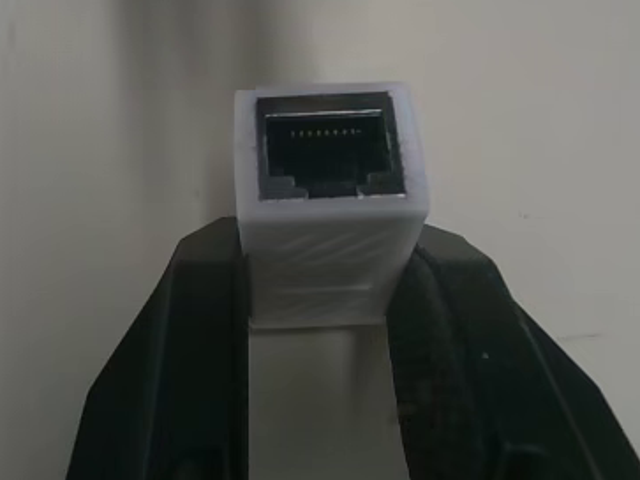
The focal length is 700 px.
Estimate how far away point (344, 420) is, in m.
0.095
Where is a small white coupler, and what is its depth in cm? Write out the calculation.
Pixel: (327, 195)
Opposite edges: (236, 209), (427, 202)
Size in the image = √((427 − 236)² + (209 − 202)²) = 191 px
Physical size ≈ 2.1 cm
Distance = focal length × physical size / size in the image = 700 × 2.1 / 191 = 7.7 cm
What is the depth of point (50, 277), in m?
0.106
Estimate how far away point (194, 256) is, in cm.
8.3
